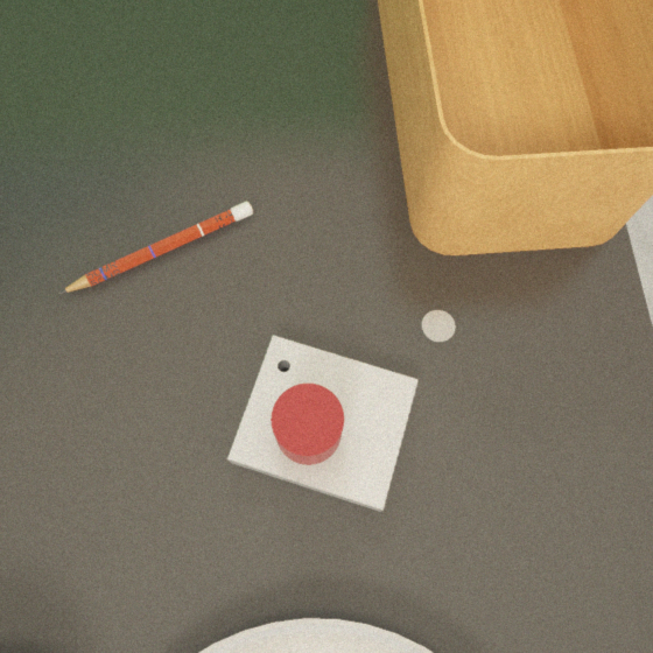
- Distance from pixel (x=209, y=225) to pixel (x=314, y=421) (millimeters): 159 millimeters
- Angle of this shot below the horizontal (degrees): 70°
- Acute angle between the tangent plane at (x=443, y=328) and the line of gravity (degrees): 90°
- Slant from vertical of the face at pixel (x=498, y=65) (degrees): 90°
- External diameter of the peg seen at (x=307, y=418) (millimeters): 37 millimeters
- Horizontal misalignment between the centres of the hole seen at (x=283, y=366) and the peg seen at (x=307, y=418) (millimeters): 41 millimeters
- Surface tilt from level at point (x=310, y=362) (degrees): 0°
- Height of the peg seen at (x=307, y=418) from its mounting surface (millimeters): 36 millimeters
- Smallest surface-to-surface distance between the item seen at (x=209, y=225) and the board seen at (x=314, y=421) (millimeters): 86 millimeters
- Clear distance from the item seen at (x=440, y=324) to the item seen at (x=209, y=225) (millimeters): 131 millimeters
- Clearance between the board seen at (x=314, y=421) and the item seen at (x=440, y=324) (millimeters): 31 millimeters
